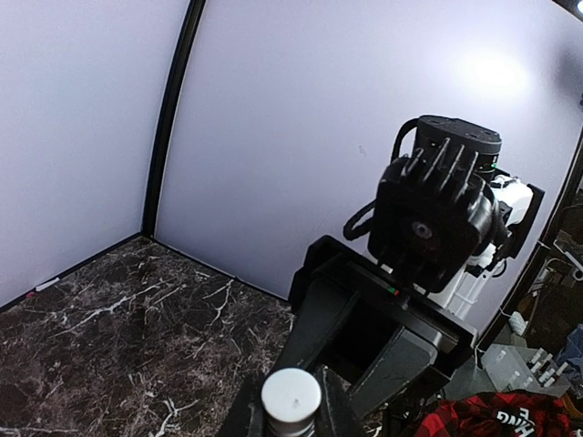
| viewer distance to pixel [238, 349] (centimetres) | 55.9 |
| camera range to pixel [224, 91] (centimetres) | 72.2 |
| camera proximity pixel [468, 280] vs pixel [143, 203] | pixel [468, 280] |
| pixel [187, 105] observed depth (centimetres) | 76.1 |
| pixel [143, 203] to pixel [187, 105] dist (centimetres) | 30.4 |
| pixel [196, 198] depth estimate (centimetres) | 82.9 |
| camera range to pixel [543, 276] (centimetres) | 58.8 |
